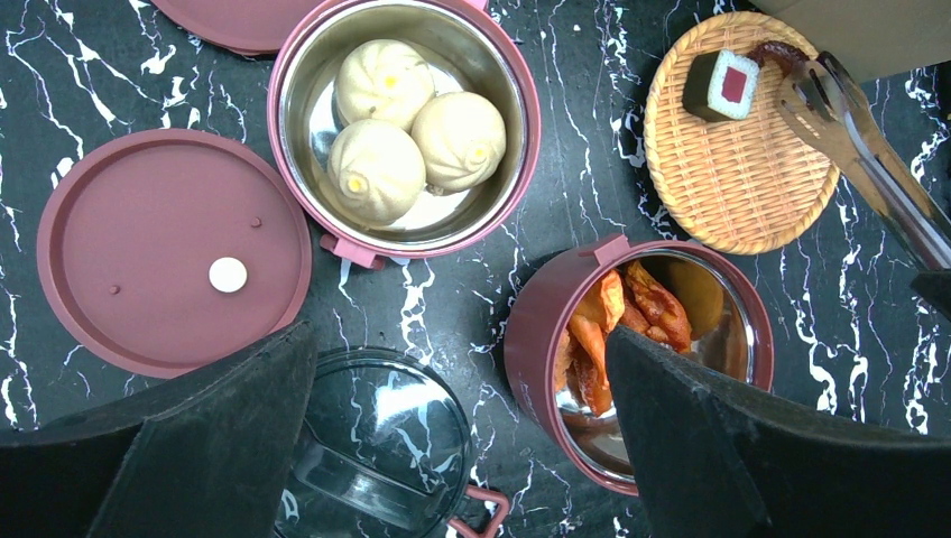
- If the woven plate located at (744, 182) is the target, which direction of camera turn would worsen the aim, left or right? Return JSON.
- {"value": "left"}
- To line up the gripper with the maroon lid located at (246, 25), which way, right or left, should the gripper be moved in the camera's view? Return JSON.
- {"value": "left"}
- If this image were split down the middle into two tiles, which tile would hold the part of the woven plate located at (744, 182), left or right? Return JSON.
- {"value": "right"}
